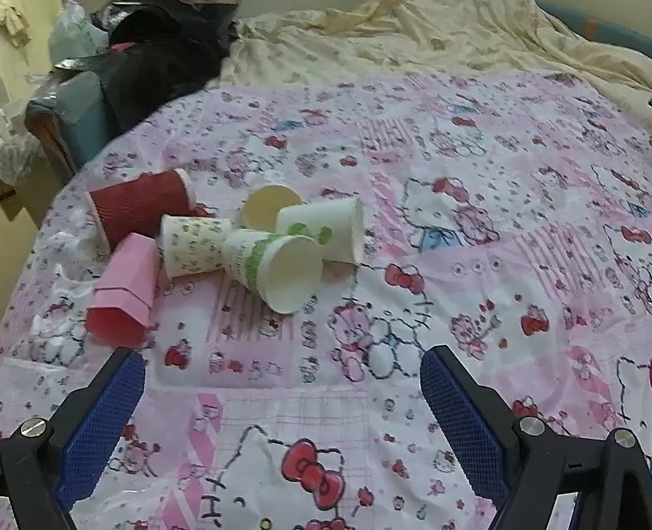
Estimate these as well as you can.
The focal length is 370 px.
the point at column 452, row 142 distance to camera (millimetres): 547
the point at column 309, row 267 distance to camera (millimetres): 346
the point at column 306, row 502 distance to camera (millimetres): 217
the point at column 427, row 497 distance to camera (millimetres): 213
the point at column 160, row 247 distance to camera (millimetres): 403
the point at column 458, row 279 distance to camera (millimetres): 363
camera range to the point at column 194, row 409 (millimetres): 281
